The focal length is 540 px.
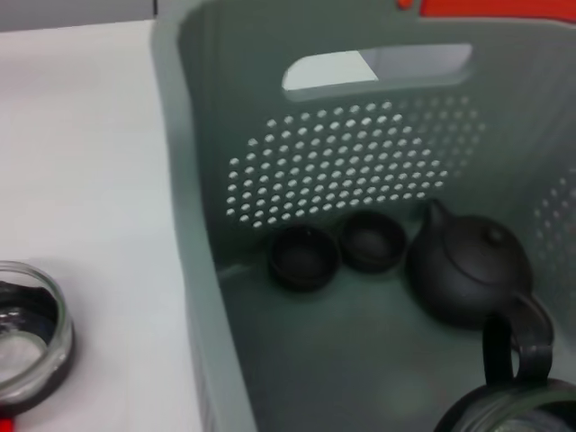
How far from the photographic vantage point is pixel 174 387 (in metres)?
0.314

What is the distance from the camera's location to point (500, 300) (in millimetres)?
336

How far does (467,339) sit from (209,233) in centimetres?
18.1

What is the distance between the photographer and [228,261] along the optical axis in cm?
36.3

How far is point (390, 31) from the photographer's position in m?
0.274

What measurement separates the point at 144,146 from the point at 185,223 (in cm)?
26.4

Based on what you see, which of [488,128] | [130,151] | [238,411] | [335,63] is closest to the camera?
[238,411]

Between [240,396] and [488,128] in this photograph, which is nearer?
[240,396]

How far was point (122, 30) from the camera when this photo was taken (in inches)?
20.62

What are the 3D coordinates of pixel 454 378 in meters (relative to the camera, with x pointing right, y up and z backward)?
(0.100, -0.098, -0.339)

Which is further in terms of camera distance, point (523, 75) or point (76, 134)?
point (76, 134)

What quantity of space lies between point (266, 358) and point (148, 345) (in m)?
0.071

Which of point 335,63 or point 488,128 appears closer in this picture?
point 488,128

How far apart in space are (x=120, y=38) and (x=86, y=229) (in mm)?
227

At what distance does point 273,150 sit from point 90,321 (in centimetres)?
15.2

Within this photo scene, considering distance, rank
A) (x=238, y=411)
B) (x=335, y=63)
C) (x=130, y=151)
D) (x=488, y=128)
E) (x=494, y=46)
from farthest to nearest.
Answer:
(x=335, y=63), (x=130, y=151), (x=488, y=128), (x=494, y=46), (x=238, y=411)

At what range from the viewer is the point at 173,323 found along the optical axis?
339 mm

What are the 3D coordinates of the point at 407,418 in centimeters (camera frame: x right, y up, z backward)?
(6.6, -11.5, -31.8)

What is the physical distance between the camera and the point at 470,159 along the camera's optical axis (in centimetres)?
36.9

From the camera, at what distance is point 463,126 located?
0.345 metres

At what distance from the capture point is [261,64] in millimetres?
260

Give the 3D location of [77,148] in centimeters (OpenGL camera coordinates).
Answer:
(-16.5, 5.4, -42.0)

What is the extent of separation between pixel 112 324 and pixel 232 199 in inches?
4.17
